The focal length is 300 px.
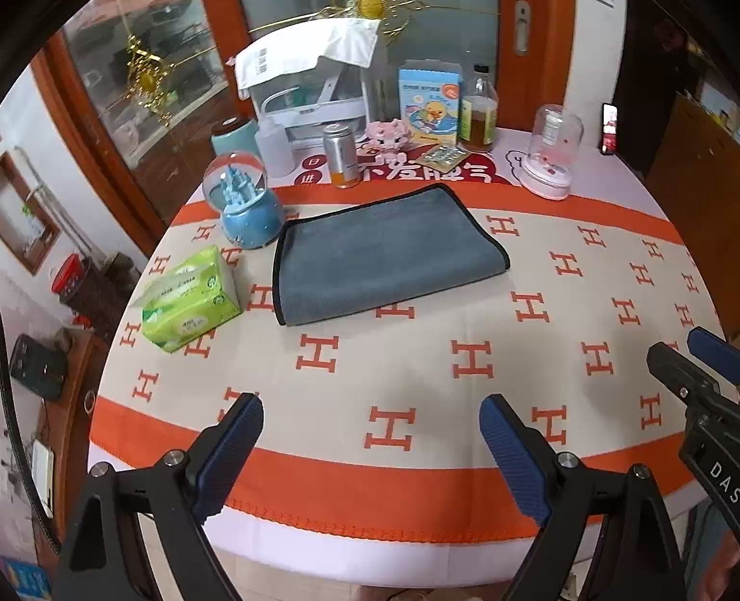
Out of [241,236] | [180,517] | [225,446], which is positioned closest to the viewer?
[180,517]

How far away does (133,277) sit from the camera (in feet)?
4.060

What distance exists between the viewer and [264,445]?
0.904ft

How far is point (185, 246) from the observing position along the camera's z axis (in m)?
0.480

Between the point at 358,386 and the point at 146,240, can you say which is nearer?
the point at 358,386

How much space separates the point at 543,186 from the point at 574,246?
0.421ft

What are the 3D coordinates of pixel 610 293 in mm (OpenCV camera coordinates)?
(358, -16, 335)

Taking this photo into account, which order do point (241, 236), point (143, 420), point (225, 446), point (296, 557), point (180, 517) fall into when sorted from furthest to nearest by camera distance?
1. point (241, 236)
2. point (143, 420)
3. point (296, 557)
4. point (225, 446)
5. point (180, 517)

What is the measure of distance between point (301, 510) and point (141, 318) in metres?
0.403

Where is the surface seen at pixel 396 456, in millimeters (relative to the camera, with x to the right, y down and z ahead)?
(26, 152, 261)

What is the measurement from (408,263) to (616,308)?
1.042 ft

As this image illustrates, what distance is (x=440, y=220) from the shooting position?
41.3cm

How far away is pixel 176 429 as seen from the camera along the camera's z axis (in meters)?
0.288

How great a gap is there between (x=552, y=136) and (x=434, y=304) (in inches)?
14.47

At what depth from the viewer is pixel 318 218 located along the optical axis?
1.466ft

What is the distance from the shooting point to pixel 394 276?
35.7 cm

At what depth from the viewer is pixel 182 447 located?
27.5 cm

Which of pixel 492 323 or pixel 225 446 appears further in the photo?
pixel 492 323

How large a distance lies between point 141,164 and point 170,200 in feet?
0.797

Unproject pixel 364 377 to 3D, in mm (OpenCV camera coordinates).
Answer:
(-6, 83, 311)

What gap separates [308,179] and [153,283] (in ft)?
1.149

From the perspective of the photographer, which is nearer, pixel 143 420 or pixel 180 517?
pixel 180 517

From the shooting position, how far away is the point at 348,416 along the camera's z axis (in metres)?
0.289
